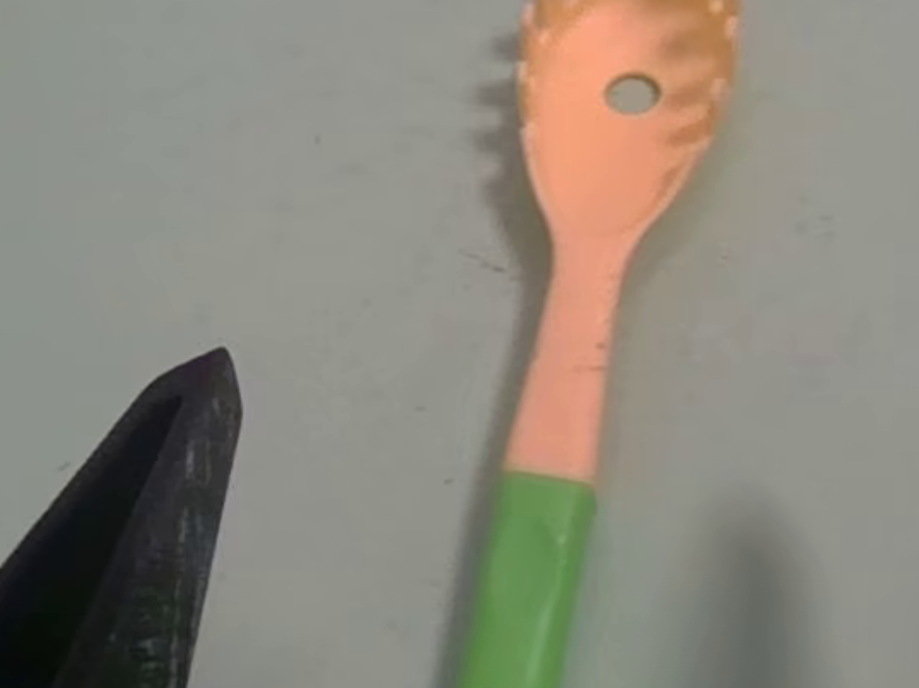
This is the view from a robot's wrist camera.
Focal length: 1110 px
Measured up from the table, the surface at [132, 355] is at 0mm.
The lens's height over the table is 166mm.
